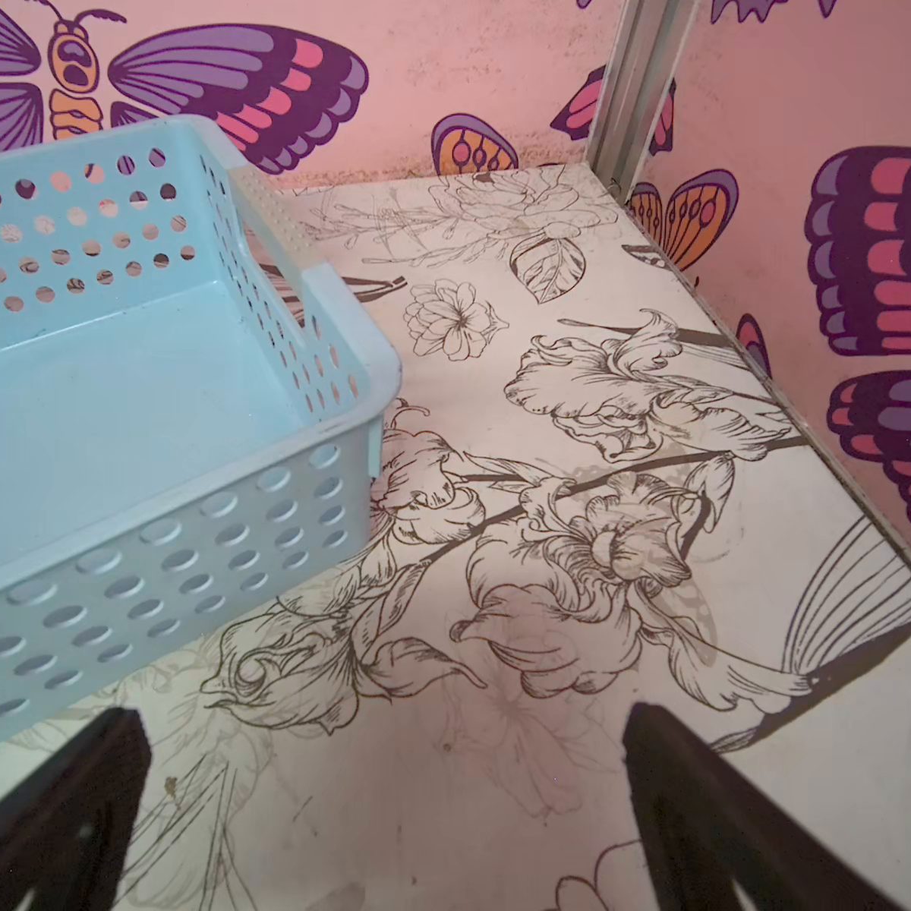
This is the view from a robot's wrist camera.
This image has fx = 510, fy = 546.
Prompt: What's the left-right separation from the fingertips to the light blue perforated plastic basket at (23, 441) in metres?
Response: 0.168 to the left

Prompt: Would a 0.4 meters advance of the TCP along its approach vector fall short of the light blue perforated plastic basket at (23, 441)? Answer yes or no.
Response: No.

